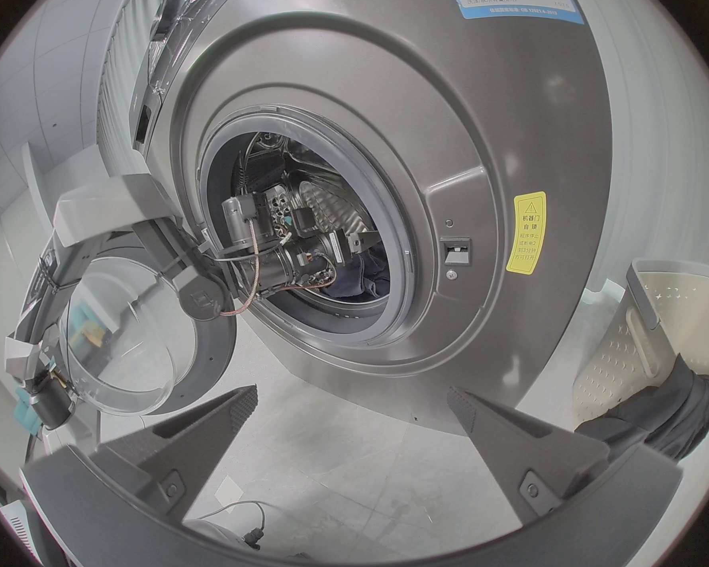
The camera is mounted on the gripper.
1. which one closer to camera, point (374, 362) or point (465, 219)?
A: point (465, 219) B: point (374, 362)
A
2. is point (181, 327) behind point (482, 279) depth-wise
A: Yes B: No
A
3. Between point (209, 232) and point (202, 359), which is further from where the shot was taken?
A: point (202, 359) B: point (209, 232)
A
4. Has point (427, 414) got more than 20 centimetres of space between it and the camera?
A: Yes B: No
A
